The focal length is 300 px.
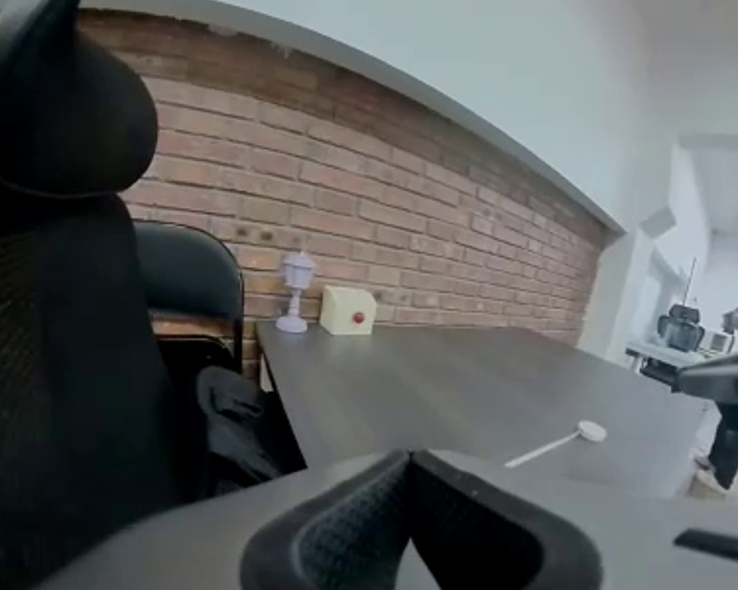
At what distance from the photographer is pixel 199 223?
65.7 centimetres

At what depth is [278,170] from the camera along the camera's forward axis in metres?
0.705

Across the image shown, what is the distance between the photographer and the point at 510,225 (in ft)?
3.626

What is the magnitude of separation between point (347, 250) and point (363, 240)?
0.056m

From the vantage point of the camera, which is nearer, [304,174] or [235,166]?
[235,166]

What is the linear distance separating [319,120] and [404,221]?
1.231 feet

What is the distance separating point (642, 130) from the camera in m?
1.283

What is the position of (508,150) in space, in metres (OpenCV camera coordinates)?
(0.489, -0.527, 0.928)

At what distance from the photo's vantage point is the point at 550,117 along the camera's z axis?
88.5 centimetres

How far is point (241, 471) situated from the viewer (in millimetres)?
254

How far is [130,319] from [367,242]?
63.3cm

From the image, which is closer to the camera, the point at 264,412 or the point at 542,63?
the point at 264,412

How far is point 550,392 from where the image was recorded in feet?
1.887

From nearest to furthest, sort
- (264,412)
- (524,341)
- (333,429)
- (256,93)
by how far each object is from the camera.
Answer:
(333,429), (264,412), (256,93), (524,341)

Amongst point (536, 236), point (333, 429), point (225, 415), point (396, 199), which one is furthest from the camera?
point (536, 236)

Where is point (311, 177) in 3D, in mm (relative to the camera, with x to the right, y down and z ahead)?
(-152, -304, 746)

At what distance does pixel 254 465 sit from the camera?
267 millimetres

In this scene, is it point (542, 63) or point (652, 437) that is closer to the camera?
point (652, 437)

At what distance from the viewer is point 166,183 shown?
603 millimetres

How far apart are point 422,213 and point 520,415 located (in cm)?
66.7

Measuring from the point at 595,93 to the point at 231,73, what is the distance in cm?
149.2

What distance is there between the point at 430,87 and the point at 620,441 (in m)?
0.916

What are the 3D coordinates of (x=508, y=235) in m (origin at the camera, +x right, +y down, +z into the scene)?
(0.566, -0.251, 1.112)
